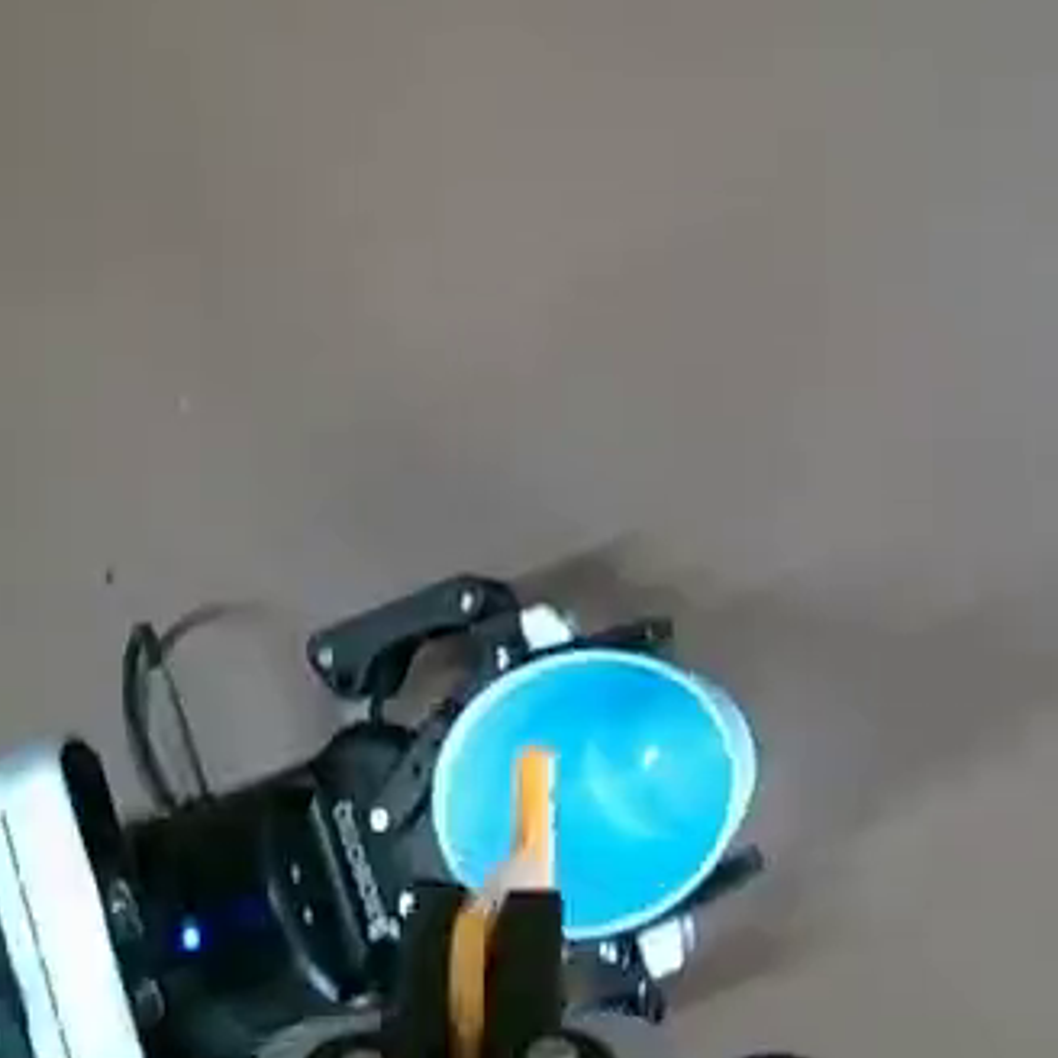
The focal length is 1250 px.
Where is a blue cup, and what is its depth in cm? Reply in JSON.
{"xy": [649, 743], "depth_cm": 36.4}
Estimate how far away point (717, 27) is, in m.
0.397
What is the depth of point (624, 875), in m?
0.333
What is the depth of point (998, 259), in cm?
36.8
